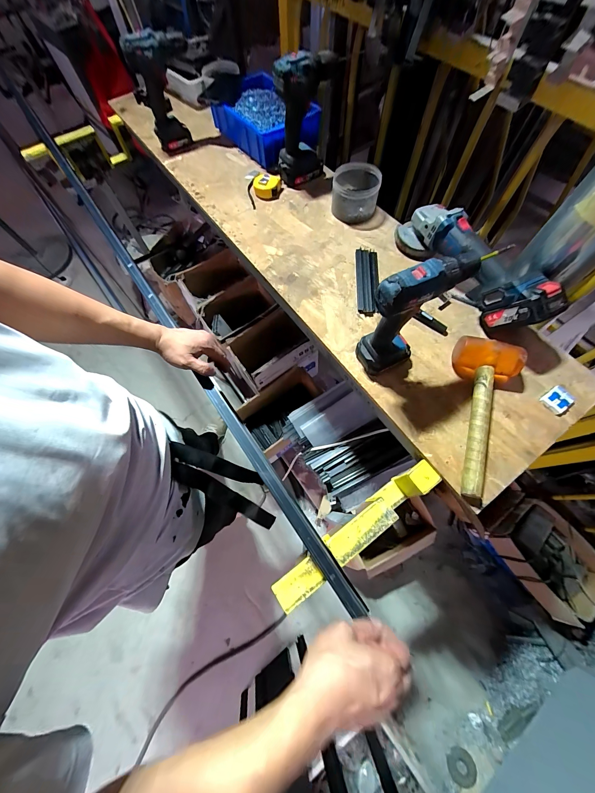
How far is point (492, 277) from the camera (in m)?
0.52
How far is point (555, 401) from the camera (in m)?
0.50
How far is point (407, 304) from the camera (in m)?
0.42
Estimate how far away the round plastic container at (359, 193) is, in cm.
69.0
